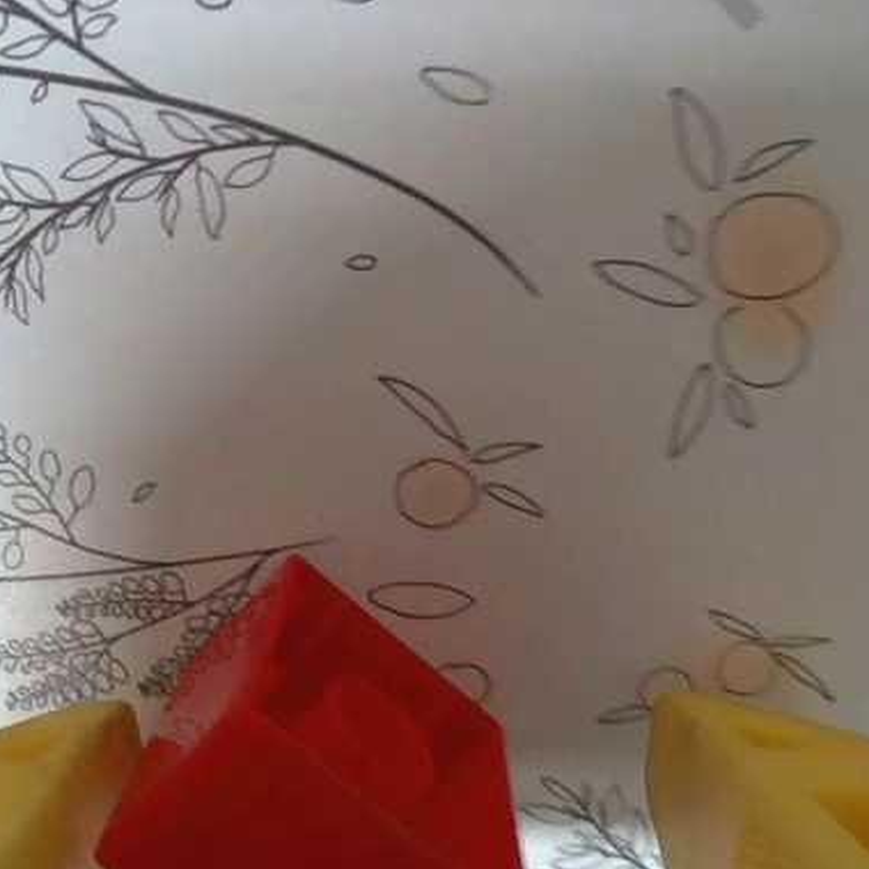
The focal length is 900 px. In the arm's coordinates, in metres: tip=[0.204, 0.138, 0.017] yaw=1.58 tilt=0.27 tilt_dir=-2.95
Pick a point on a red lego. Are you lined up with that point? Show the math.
Red lego: pixel (315, 801)
Going straight down, the gripper lands at: (396, 739)
Error right in the picture ≈ -0.005 m
Error up in the picture ≈ 0.008 m (as if seen from straight overhead; perspective puts the point's pixel below the landing spot)
Picture right, in the arm's axes = (cos(yaw), sin(yaw)) = (cos(1.58), sin(1.58)) = (-0.009, 1.000)
Picture up, in the arm's axes = (-sin(yaw), cos(yaw)) = (-1.000, -0.009)
Move = error right × picture right + error up × picture up = -0.005 × (-0.009, 1.000) + 0.008 × (-1.000, -0.009) = (-0.008, -0.005) m
New position = tip + move = (0.204, 0.138) + (-0.008, -0.005) = (0.196, 0.133) m
Length of the move = √((-0.008)² + (-0.005)²) = 0.009 m
Lined up (within 0.02 m)? 0.009 < 0.02, so yes
